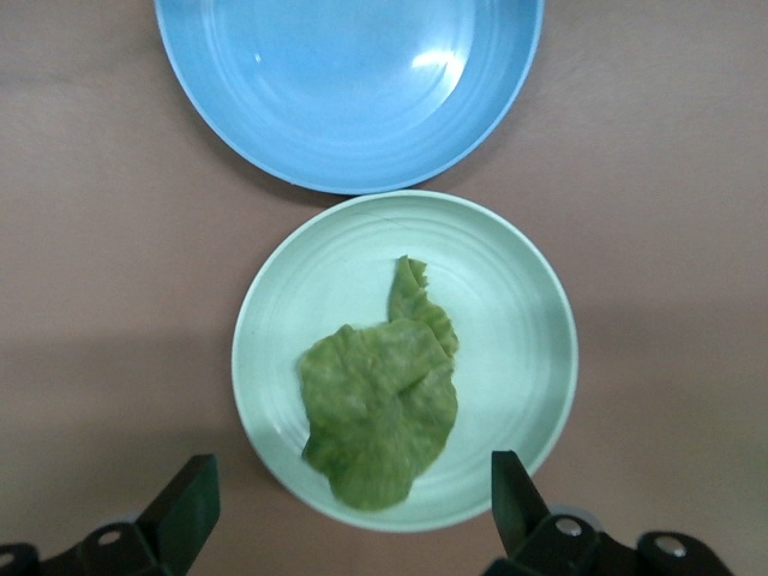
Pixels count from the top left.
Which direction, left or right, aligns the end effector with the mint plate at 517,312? right
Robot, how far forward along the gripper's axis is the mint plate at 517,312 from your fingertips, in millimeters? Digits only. 118
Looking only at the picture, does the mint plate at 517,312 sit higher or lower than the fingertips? Higher.
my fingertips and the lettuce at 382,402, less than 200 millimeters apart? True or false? True.
